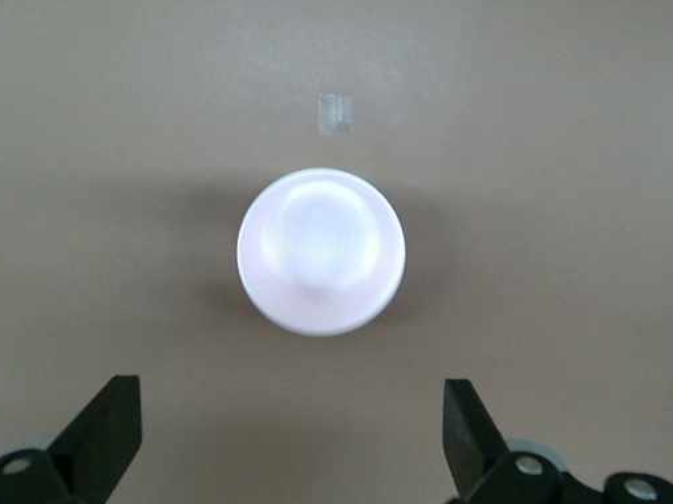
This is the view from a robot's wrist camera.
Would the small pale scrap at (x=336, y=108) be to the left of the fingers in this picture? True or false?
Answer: False
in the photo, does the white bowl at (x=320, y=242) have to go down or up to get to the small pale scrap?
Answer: up
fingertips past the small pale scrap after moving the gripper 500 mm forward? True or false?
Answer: True
